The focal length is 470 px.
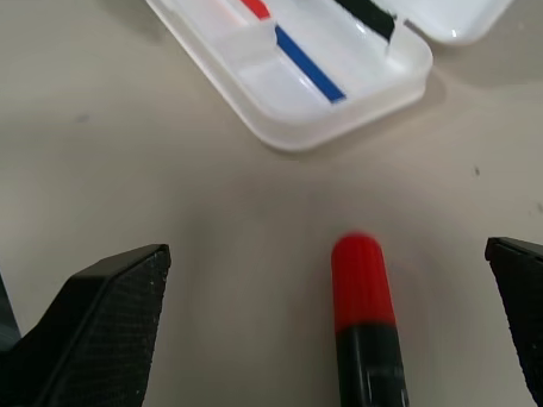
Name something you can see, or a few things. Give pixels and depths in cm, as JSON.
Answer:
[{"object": "red marker", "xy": [369, 359], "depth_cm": 12.8}]

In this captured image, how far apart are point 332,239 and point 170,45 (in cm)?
14.2

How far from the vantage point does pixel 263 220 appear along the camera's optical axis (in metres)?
0.18

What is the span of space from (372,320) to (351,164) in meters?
0.08

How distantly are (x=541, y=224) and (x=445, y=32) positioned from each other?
97 millimetres

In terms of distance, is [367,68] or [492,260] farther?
[367,68]

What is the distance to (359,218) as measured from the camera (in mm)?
177

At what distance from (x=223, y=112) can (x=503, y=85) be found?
132 millimetres

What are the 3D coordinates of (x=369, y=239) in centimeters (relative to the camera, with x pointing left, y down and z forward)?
(-3.4, 1.3, 16.3)

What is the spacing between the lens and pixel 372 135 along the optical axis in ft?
0.66

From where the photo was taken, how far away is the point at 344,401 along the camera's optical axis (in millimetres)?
127

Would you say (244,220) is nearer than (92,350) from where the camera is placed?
No

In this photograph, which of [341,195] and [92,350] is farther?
[341,195]

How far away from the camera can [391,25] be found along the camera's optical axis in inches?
8.51

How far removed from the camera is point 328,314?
0.497ft

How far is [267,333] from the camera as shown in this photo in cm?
14.8

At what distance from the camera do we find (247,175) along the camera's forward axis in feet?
0.63

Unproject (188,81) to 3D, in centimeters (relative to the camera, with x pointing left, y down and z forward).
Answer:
(4.0, -5.9, 22.9)
